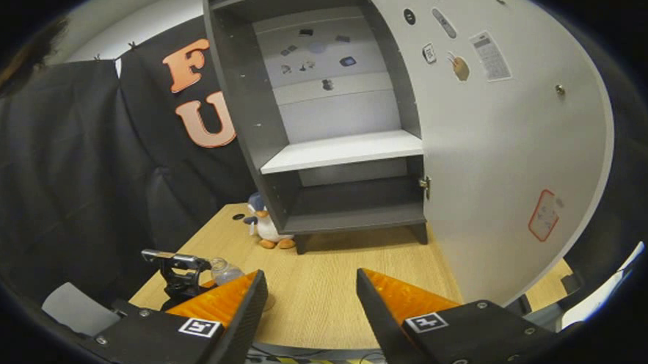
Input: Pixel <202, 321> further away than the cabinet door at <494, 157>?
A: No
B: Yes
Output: A
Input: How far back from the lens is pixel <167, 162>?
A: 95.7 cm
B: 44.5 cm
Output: A
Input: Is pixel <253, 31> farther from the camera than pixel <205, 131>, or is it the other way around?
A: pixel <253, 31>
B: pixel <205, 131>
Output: B
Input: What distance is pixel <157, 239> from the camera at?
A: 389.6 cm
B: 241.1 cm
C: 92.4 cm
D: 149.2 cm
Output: C
